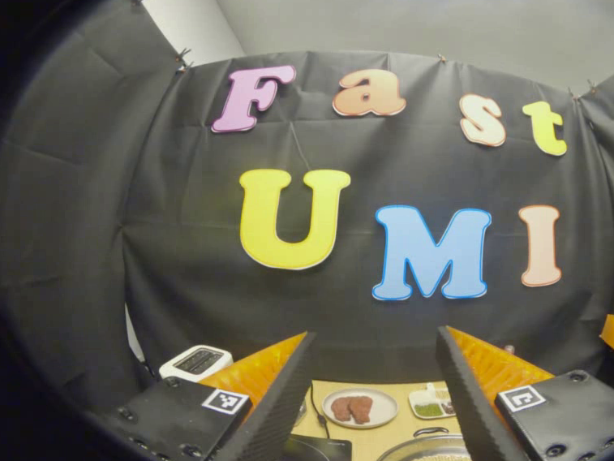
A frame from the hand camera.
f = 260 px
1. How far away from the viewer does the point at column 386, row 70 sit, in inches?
30.8
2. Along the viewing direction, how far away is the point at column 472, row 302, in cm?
66.1
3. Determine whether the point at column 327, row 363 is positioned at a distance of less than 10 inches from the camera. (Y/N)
N
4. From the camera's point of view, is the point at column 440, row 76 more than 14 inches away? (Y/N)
Y
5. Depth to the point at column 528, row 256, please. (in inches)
24.2
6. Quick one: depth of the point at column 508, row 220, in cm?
63.9
